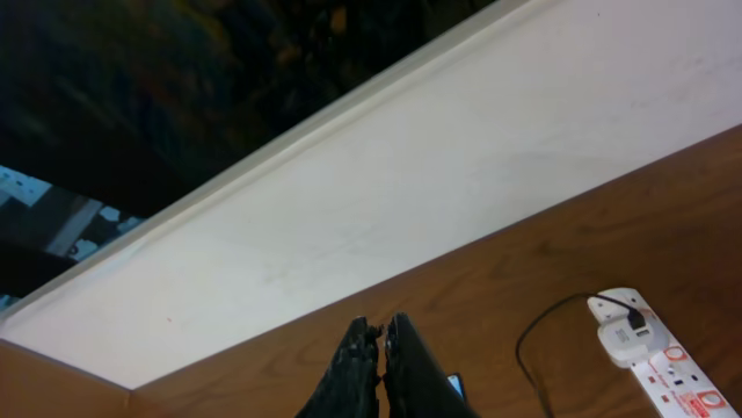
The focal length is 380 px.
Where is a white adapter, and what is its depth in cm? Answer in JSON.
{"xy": [632, 346], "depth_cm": 45.1}
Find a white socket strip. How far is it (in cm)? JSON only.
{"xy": [684, 394], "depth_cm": 42.2}
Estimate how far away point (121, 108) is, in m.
1.466
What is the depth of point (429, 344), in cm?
66.5
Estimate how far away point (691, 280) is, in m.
0.510
